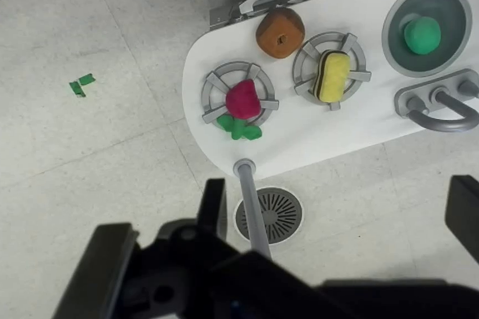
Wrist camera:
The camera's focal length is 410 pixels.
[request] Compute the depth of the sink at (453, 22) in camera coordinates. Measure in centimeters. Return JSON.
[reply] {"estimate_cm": 72.1}
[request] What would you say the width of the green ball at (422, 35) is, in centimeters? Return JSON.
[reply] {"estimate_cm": 6.4}
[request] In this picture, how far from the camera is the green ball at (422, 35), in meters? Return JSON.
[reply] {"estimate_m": 0.714}
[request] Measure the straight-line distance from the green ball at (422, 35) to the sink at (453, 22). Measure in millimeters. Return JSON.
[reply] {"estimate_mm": 63}
